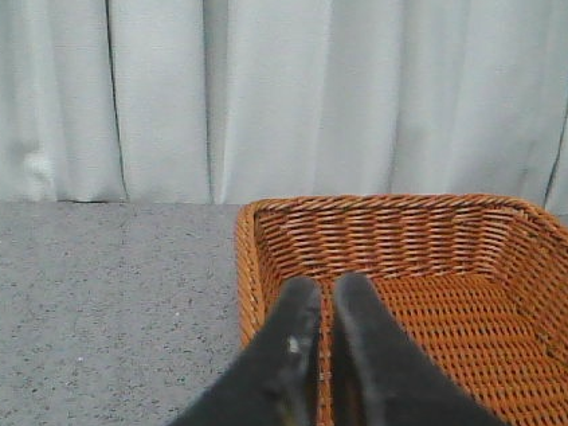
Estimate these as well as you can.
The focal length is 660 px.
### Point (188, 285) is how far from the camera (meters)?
0.523 meters

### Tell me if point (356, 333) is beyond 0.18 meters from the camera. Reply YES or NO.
NO

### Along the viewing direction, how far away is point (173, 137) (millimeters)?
628 millimeters

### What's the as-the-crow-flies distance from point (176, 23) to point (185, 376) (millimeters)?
309 millimeters

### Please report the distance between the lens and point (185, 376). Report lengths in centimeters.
42.4 centimeters

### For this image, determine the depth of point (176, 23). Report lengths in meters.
0.577 meters

